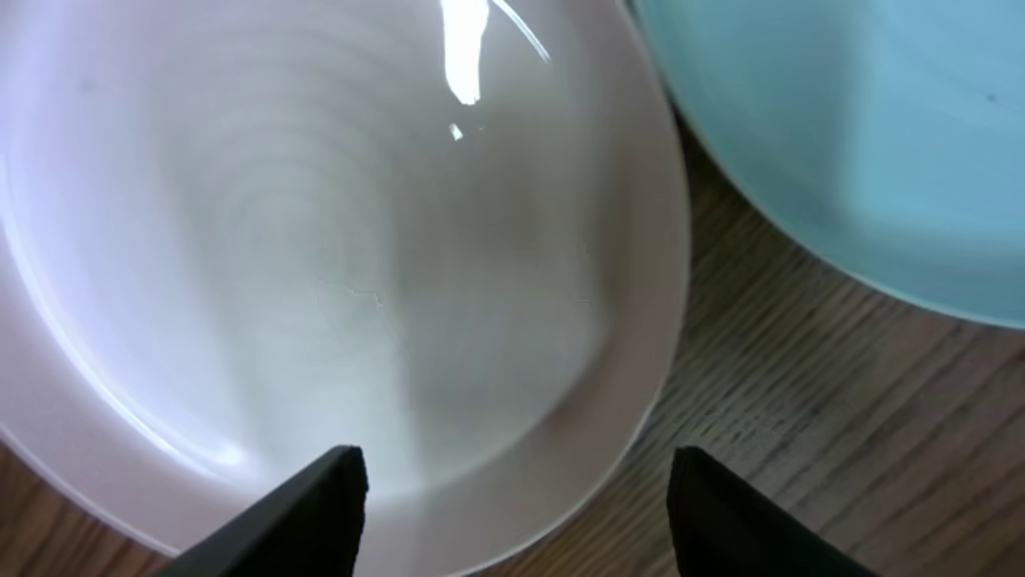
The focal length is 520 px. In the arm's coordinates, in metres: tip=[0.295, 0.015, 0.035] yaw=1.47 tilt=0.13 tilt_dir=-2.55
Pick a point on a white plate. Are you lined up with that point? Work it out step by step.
White plate: pixel (343, 202)
Spot straight below the gripper: (522, 365)
Offset right in the picture ≈ -0.045 m
Offset up in the picture ≈ 0.042 m
Picture right, in the arm's axes = (cos(yaw), sin(yaw)) = (cos(1.47), sin(1.47)) = (0.101, 0.995)
Picture up, in the arm's axes = (-sin(yaw), cos(yaw)) = (-0.995, 0.101)
Move = offset right × picture right + offset up × picture up = -0.045 × (0.101, 0.995) + 0.042 × (-0.995, 0.101) = (-0.046, -0.041) m
Goal = tip + move = (0.295, 0.015) + (-0.046, -0.041) = (0.249, -0.026) m
Distance to move = √((-0.046)² + (-0.041)²) = 0.062 m
Lined up (within 0.02 m)? 0.062 ≥ 0.02, so no
